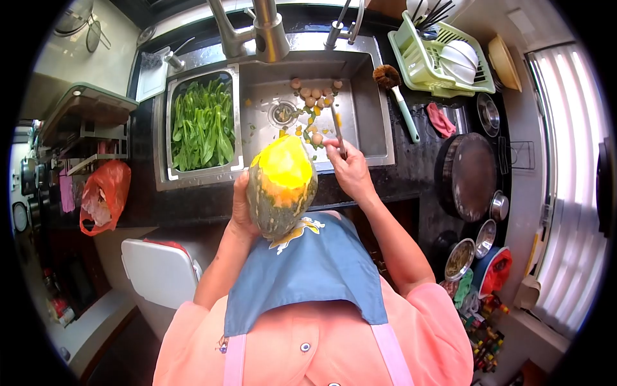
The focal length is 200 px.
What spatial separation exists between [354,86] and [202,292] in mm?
853

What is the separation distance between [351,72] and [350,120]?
0.653ft

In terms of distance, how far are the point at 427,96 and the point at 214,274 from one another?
79.8 cm

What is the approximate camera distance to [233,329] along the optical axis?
177mm

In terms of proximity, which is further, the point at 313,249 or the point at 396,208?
the point at 396,208

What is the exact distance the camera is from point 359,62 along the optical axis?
59.0cm

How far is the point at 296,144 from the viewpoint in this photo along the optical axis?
0.305 metres

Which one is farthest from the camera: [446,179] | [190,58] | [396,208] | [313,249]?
[396,208]

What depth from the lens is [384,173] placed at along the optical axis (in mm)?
554

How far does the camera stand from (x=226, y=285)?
0.326 metres

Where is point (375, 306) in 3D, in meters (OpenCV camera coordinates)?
(0.080, 0.150, 0.208)

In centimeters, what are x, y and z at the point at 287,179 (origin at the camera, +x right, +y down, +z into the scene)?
(-3.5, -1.3, 28.1)

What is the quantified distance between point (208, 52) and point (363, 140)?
0.671 m

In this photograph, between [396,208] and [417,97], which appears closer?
[417,97]

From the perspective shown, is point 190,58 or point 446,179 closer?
point 190,58

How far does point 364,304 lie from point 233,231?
26.5cm

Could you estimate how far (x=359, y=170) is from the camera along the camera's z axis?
35.9 cm

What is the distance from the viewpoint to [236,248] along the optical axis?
1.160ft

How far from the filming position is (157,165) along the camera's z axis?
473 mm

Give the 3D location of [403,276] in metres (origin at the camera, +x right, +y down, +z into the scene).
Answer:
(0.186, 0.180, 0.343)

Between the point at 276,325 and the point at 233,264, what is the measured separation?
8.13 inches

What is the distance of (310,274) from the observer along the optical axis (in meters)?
0.216

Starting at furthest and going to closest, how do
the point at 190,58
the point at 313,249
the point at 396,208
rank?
the point at 396,208 → the point at 190,58 → the point at 313,249
